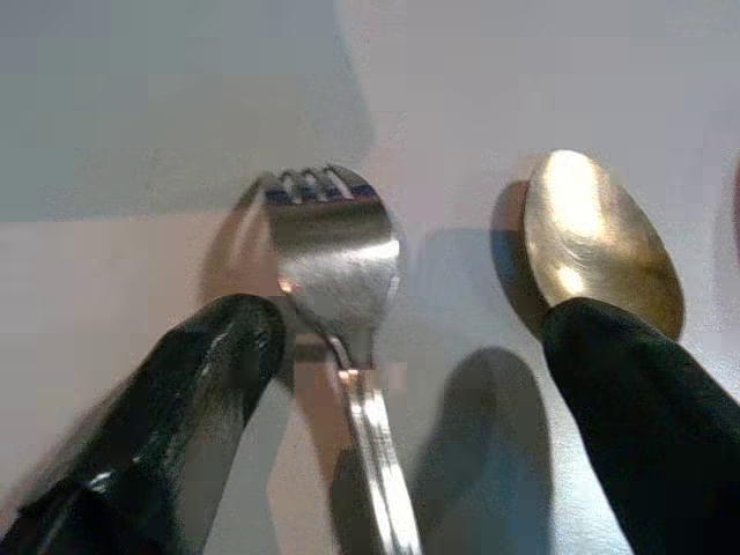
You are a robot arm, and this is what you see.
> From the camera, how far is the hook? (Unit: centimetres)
hook not visible
> So is the spot at pixel (303,251) further from the camera than 20 centimetres, would you say?
no
> At which pixel can you see a silver fork, and how far away, in centimetres?
(335,253), 10.2 centimetres
> Camera-to-spot at pixel (561,494) range? (Unit: centimetres)
approximately 10.3 centimetres
